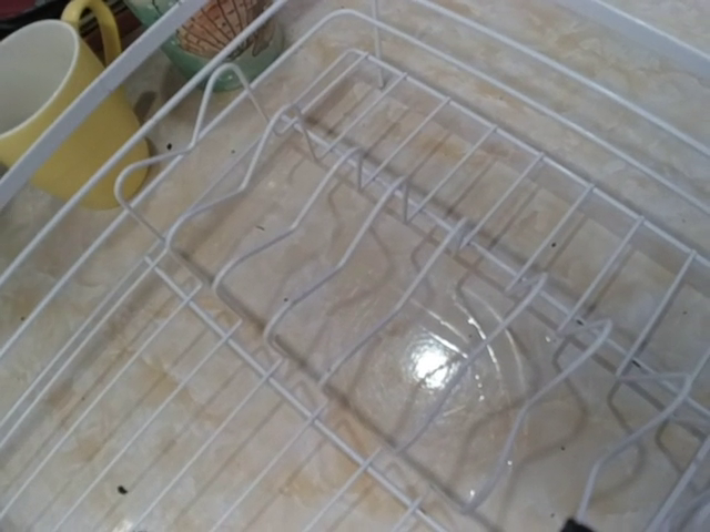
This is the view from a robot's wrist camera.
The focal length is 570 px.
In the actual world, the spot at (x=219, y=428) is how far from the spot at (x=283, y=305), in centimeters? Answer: 7.2
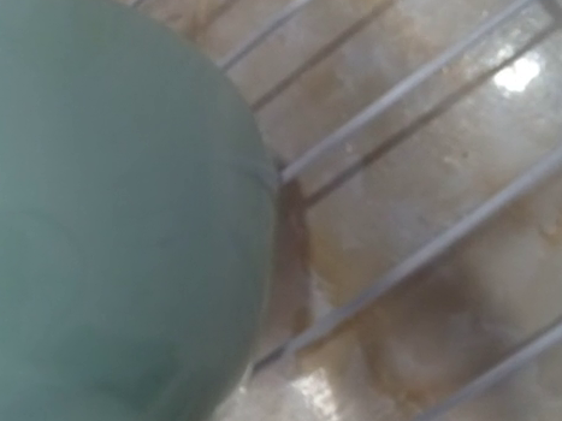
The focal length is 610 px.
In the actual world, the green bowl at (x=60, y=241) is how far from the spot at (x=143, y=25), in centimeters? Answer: 4.0
